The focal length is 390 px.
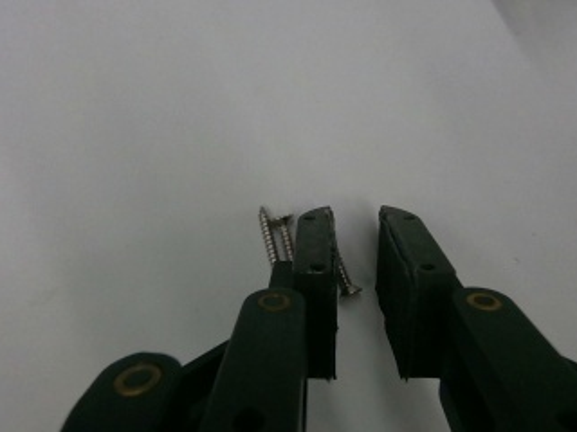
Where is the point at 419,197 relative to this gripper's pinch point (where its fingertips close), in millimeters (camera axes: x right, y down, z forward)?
(21, -12, 4)

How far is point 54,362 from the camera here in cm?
11.3

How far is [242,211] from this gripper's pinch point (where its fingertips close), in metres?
0.033

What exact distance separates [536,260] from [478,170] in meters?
0.032

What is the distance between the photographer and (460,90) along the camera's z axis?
0.119m

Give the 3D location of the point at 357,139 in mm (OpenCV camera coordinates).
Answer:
(21, -23, 118)

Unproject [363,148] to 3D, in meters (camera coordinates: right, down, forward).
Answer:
(0.023, -0.021, 0.117)

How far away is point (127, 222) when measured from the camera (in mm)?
117

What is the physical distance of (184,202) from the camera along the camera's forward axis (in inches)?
4.61

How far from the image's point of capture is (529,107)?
4.61 inches

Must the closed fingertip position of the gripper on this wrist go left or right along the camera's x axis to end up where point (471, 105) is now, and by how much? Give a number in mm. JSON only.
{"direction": "right", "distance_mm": 39}

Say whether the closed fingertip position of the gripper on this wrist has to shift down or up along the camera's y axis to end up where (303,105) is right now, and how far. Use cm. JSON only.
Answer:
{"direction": "up", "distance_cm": 4.0}

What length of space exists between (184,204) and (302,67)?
0.180 feet

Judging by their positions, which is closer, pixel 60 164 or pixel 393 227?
pixel 393 227

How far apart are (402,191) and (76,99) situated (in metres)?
0.102

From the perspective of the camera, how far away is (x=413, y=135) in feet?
0.385

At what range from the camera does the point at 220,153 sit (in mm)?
119

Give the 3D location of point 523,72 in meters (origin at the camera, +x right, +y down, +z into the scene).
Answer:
(0.075, -0.046, 0.119)

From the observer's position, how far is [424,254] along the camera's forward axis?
0.241 feet

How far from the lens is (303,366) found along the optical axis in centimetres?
5.6

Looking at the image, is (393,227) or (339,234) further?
(339,234)

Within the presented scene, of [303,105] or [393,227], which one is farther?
[303,105]

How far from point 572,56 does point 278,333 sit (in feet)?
0.427

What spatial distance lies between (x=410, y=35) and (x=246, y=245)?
3.30 inches

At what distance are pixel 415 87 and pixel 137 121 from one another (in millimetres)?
85
